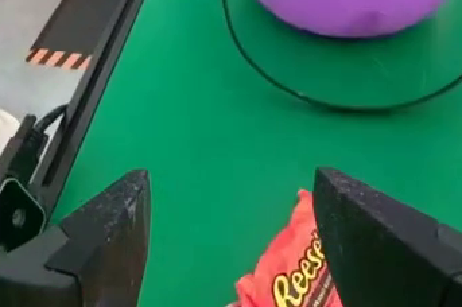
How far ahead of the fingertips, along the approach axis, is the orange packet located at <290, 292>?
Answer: ~5.3 centimetres
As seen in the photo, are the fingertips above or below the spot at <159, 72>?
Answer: Below
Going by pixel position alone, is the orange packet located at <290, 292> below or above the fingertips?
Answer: Below
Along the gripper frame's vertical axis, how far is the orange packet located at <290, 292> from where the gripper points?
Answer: Down by 8.0 centimetres
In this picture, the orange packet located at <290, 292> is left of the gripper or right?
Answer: Right
